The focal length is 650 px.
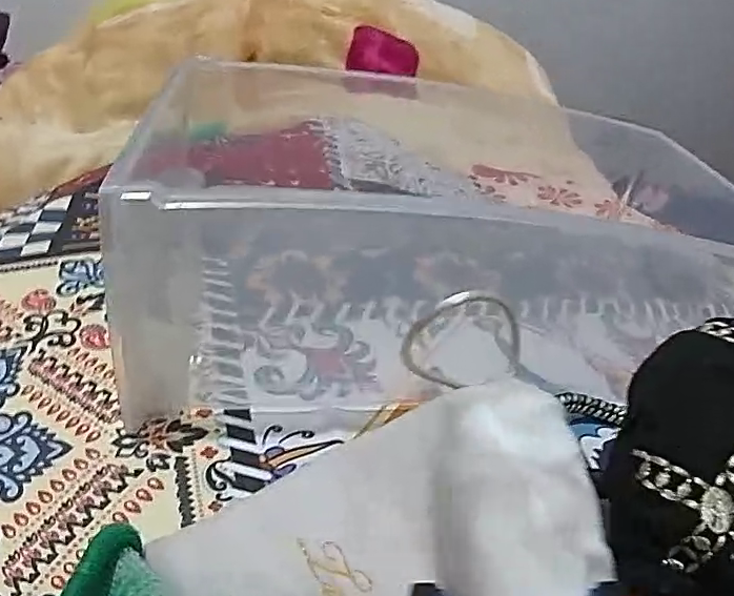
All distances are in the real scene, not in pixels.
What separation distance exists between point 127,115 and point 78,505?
21.41 inches

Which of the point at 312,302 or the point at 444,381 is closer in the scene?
the point at 312,302

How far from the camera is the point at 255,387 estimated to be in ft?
0.639

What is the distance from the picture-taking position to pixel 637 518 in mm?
115

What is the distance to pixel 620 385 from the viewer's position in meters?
0.221

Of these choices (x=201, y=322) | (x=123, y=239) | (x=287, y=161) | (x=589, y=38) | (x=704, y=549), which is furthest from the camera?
(x=589, y=38)

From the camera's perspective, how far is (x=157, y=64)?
2.082ft

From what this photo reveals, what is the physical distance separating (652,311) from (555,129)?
6.18 inches

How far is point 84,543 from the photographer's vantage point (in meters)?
0.152

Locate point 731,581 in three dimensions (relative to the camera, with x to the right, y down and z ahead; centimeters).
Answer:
(7.1, 5.5, 10.4)

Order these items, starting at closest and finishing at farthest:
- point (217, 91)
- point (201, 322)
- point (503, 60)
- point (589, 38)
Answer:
point (201, 322) → point (217, 91) → point (503, 60) → point (589, 38)

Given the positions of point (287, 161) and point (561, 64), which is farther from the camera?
point (561, 64)

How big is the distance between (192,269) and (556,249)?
100 mm

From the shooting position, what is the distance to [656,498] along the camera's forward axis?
11.3 centimetres

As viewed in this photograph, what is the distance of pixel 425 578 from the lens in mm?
113

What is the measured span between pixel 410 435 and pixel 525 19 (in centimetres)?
162.2

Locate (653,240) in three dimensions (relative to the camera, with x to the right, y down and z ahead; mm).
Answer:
(85, -20, 183)

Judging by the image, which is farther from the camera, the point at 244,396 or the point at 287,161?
the point at 287,161

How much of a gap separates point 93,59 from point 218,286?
24.14 inches

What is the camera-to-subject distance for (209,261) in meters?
0.164

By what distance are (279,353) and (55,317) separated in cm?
10.8

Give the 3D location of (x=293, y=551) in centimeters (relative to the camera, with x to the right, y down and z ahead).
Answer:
(-1.7, 5.1, 12.7)

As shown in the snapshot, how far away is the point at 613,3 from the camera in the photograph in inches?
60.09
